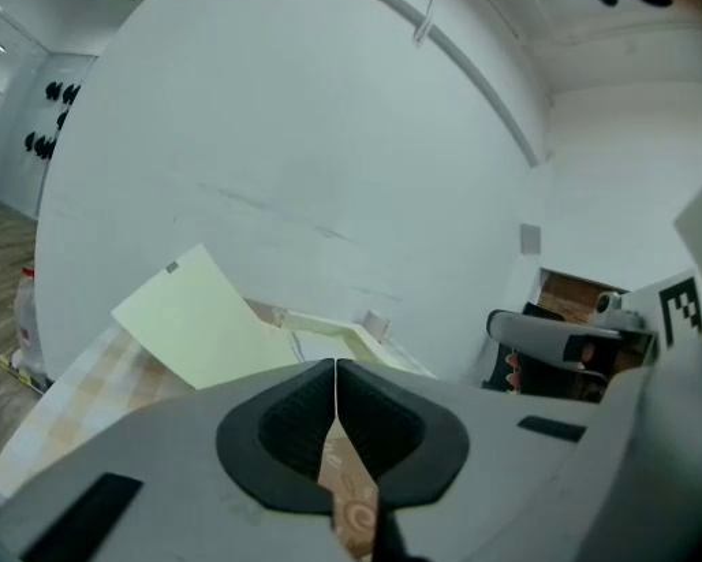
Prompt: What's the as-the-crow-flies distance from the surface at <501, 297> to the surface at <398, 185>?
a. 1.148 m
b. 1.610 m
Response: a

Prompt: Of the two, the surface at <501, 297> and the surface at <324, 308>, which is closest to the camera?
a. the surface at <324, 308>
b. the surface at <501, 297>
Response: a

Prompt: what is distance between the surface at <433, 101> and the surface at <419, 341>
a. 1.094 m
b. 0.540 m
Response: a

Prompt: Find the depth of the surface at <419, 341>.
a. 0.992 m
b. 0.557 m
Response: a

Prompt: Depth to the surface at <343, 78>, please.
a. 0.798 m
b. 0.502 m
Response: b

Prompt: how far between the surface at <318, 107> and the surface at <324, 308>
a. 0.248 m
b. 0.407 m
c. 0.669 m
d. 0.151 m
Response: c

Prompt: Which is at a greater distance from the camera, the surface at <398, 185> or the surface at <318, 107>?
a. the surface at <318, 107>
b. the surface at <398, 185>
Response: b

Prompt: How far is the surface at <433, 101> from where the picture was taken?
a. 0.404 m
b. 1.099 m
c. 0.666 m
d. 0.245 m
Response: c

